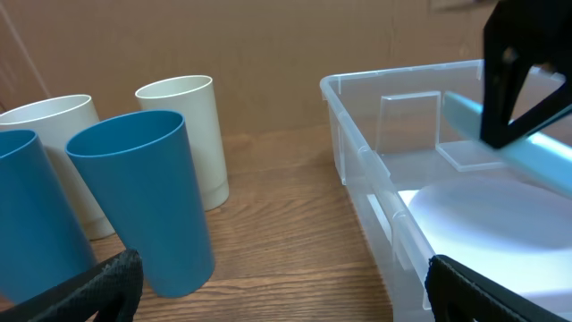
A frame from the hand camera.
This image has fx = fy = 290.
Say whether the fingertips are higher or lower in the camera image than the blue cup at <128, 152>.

Lower

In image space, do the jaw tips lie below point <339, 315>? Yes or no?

No

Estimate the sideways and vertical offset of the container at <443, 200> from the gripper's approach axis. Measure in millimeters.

Right: 183 mm; down: 117 mm

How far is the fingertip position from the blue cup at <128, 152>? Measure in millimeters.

Approximately 156 mm

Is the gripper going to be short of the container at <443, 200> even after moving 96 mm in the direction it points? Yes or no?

Yes

